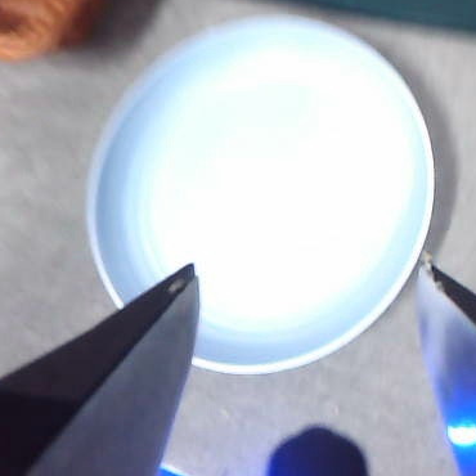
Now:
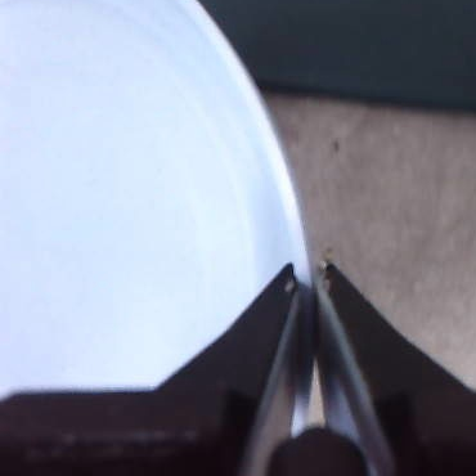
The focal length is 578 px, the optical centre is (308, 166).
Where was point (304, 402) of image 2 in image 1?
moved
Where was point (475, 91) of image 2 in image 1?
out of view
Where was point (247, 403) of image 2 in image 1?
on the gripper
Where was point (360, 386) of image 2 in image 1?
on the gripper
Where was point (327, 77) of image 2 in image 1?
out of view
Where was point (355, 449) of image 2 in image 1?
on the gripper
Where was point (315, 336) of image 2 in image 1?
on the gripper
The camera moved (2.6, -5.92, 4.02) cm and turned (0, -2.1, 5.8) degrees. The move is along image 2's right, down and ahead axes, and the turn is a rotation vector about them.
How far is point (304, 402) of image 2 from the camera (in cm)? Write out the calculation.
In image 1: it moved, so can't triangulate
Depth ≈ 12.1 cm
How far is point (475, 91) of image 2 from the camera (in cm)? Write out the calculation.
In image 1: out of view, so can't triangulate
Depth ≈ 29.1 cm
